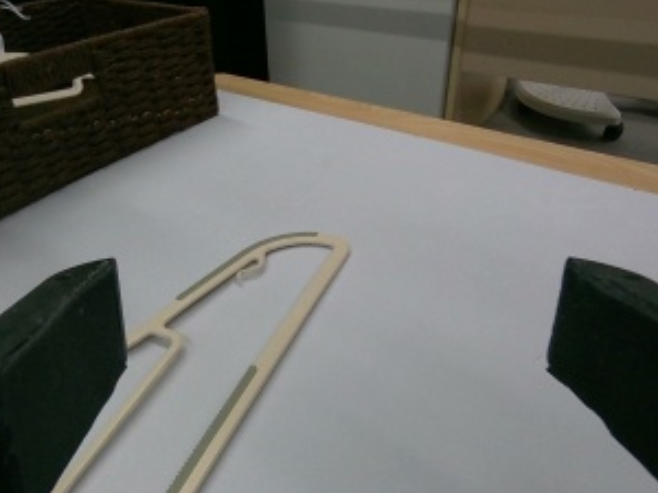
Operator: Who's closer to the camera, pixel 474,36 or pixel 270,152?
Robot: pixel 270,152
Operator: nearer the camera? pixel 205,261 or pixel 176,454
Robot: pixel 176,454
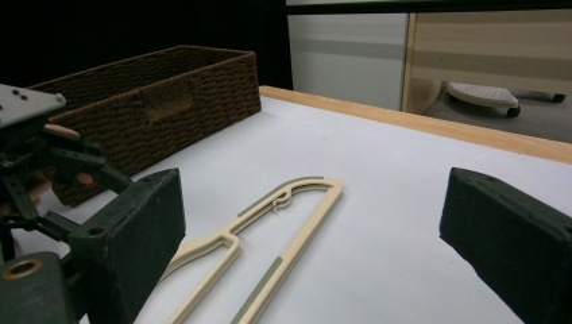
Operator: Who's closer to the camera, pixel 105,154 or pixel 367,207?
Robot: pixel 367,207
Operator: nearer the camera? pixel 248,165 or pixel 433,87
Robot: pixel 248,165
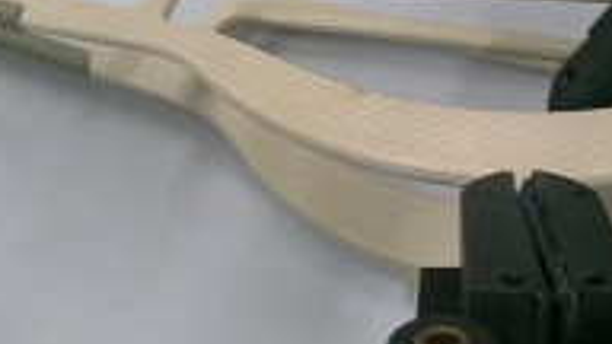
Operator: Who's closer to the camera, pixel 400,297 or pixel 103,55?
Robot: pixel 400,297
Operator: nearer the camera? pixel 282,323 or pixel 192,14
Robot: pixel 282,323
